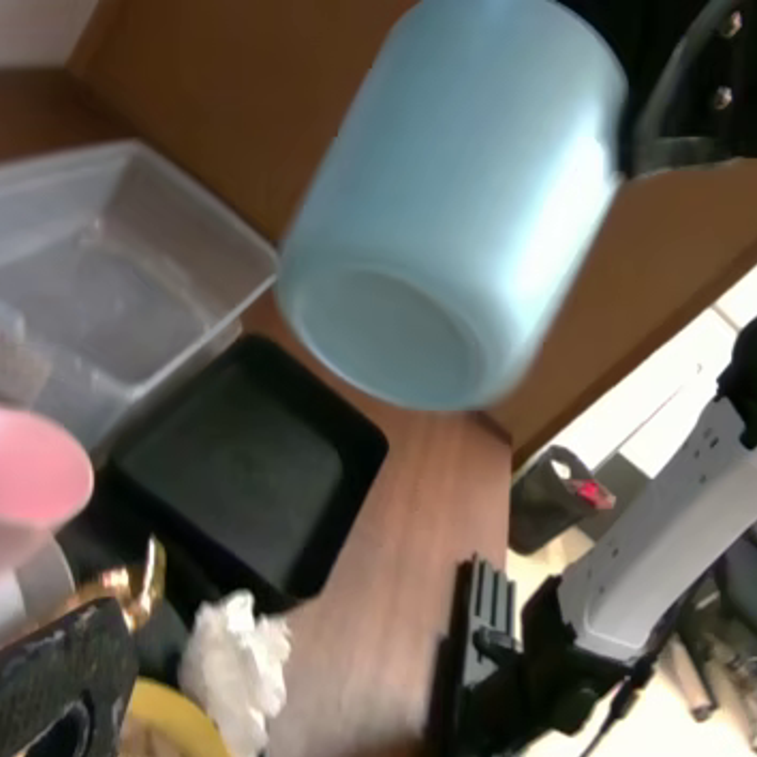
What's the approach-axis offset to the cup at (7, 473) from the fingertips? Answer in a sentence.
Projected onto the approach axis, the distance from the fingertips to the cup at (7, 473) comes to 232mm.

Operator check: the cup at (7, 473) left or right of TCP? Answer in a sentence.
Horizontally, the cup at (7, 473) is offset from the gripper to the left.

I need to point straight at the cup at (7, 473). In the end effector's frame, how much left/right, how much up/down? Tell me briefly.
Move 246mm to the left and 128mm down.

